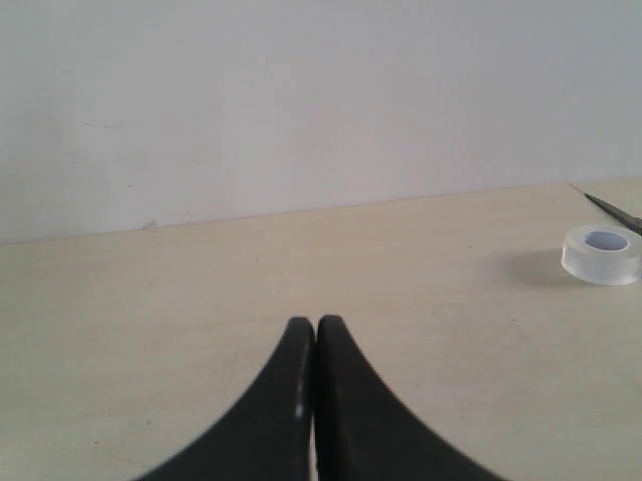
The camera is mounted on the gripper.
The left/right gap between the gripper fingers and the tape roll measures two hundred sixty-three millimetres to the right.
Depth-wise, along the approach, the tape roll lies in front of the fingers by three hundred eleven millimetres.
